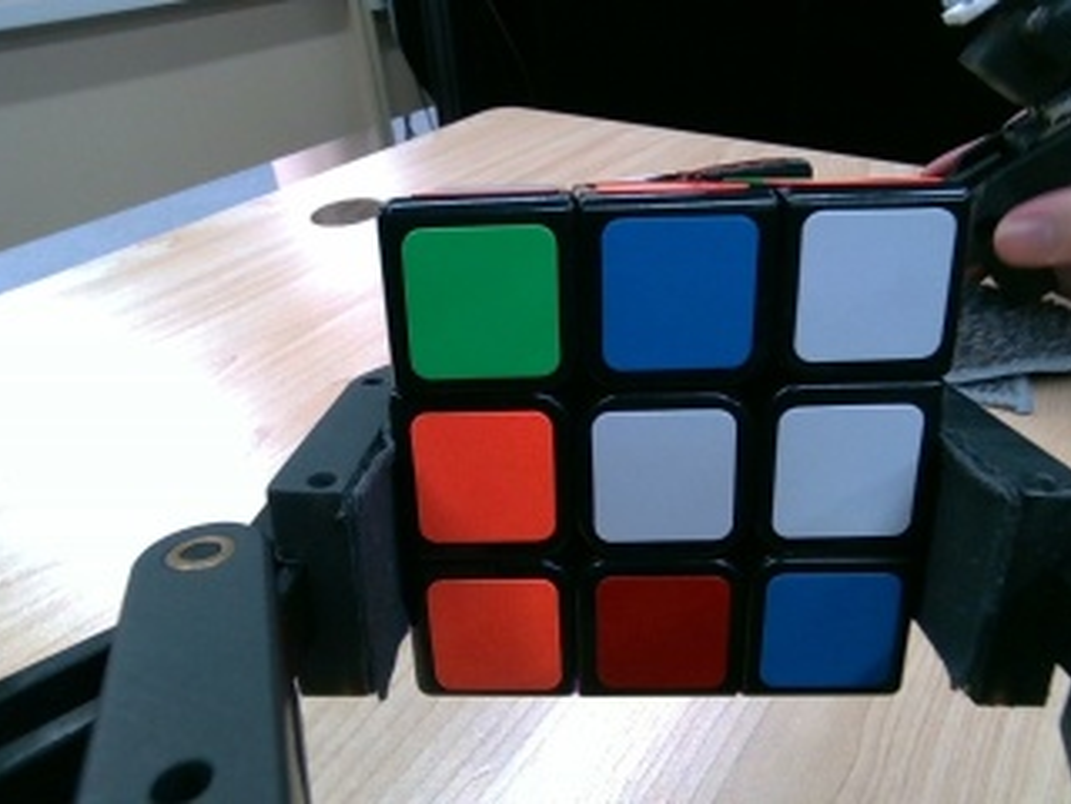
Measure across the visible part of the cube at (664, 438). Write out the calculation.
Physical span: about 5.8 cm
Edge pixels: (393, 438), (935, 438)
Span in the image = 935 - 393 = 542 px
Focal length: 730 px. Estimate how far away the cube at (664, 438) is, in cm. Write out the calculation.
Distance = focal length * physical span / span in the image = 730 * 5.8 / 542 = 7.8 cm
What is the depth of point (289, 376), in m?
0.322
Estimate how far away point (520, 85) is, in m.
1.452
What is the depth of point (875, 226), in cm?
7.0
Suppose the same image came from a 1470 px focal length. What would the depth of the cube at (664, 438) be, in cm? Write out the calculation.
Distance = focal length * physical span / span in the image = 1470 * 5.8 / 542 = 15.7 cm
